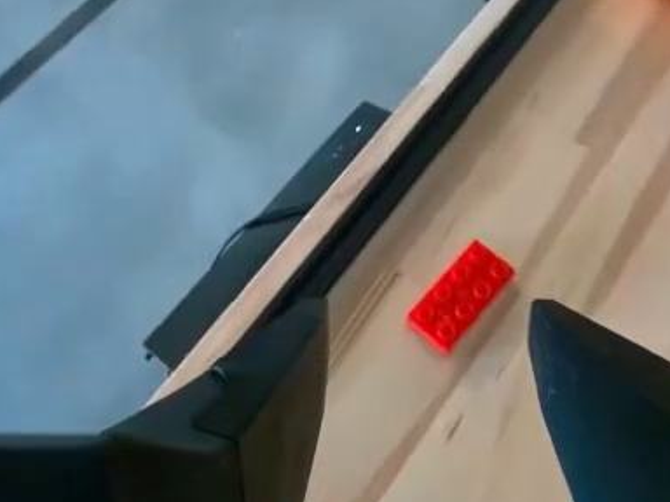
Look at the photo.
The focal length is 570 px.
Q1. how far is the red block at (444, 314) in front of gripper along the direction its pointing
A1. Close to 19.1 cm.

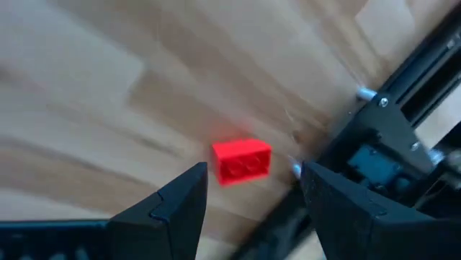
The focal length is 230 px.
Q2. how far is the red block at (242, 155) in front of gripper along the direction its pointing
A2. Close to 8.5 cm.

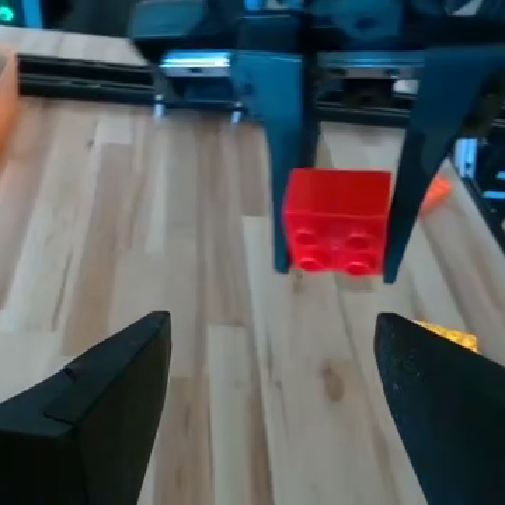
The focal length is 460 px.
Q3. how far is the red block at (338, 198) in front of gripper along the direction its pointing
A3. Close to 4.8 cm.

